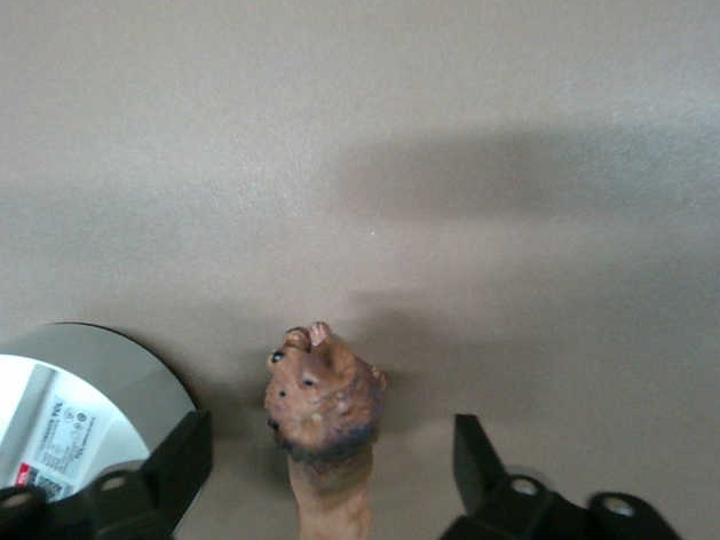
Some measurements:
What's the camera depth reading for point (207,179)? 180 mm
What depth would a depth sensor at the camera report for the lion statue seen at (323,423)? 113 mm
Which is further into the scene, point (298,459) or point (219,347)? point (219,347)
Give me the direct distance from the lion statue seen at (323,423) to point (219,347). 96 mm
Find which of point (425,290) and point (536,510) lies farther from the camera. point (425,290)
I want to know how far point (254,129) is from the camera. 174 mm
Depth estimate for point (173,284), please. 190 mm
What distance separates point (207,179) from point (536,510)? 159 mm
